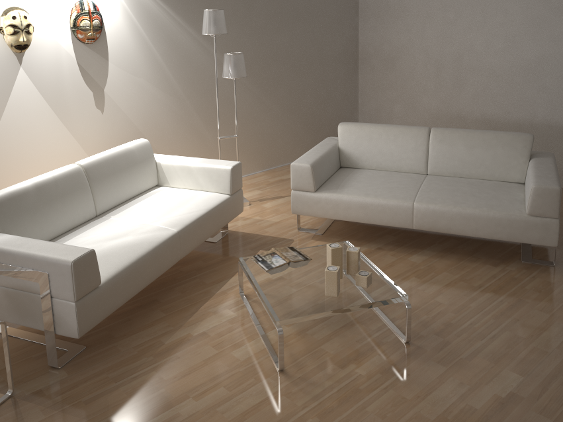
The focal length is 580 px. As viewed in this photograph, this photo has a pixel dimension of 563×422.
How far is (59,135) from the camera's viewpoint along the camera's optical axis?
4428 millimetres

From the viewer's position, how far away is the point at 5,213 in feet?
10.2

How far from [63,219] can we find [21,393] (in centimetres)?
103

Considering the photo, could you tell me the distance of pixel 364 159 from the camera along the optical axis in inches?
180

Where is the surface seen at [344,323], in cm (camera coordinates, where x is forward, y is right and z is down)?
(328, 34, 60)

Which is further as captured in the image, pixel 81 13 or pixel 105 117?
pixel 105 117

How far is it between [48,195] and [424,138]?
2.68 metres

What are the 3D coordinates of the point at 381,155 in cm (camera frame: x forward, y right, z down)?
(452, 78, -43)

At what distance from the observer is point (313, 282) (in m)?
3.18

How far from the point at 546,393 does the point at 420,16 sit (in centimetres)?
420

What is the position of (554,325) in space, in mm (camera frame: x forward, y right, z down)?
(3211, 1447, 596)

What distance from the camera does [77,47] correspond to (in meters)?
4.32

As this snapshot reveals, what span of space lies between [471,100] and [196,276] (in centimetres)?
342

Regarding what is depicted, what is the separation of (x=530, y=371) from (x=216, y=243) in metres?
2.23

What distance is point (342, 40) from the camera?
6316mm

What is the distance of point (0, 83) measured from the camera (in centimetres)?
403

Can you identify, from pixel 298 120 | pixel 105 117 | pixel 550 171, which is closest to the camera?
pixel 550 171

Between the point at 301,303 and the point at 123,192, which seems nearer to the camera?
the point at 301,303

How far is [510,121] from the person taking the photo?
17.9 ft

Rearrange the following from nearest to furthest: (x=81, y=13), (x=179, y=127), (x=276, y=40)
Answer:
(x=81, y=13) < (x=179, y=127) < (x=276, y=40)

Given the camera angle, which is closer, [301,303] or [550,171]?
[301,303]

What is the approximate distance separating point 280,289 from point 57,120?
7.85ft

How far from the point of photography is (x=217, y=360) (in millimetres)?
3000
